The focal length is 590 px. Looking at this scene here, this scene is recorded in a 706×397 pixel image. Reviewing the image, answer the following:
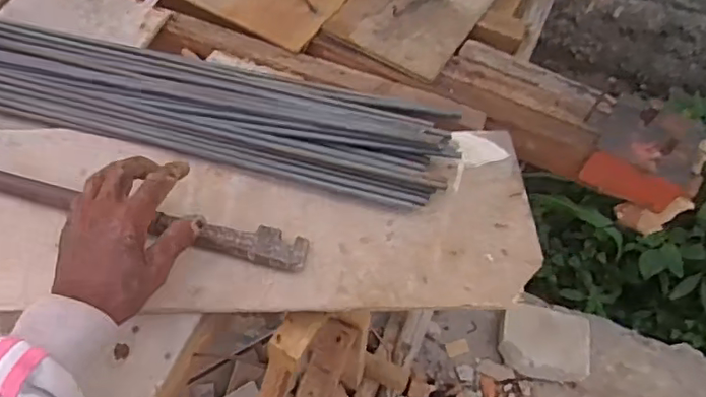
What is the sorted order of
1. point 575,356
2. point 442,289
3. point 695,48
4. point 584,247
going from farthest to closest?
point 584,247, point 695,48, point 575,356, point 442,289

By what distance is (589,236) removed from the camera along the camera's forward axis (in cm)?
200.0

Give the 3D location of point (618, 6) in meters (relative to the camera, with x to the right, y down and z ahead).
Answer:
(0.716, -0.521, 1.718)

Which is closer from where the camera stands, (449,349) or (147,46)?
(147,46)

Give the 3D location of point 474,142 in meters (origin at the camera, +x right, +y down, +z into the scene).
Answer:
(0.125, -0.057, 0.633)

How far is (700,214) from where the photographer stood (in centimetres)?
168.4

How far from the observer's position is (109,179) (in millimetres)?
459

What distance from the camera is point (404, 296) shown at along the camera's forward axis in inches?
20.82

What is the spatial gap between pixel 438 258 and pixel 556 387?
1119 mm

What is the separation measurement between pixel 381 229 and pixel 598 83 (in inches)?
58.11

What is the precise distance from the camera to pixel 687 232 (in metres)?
1.717

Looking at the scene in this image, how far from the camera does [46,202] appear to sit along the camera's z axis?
54.3cm

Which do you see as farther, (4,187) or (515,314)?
(515,314)

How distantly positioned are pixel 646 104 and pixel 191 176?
489mm

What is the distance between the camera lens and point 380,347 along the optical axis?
4.864ft

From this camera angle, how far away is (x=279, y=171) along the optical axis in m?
0.591

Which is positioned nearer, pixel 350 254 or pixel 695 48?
pixel 350 254

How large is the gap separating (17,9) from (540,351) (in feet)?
4.421

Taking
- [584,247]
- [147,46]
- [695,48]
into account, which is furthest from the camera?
[584,247]

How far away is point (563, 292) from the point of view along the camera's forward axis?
2045mm

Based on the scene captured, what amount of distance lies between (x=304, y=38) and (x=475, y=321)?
108.7 cm

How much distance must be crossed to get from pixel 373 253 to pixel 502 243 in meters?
0.123

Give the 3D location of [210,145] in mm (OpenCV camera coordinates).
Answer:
(-149, -55, 601)
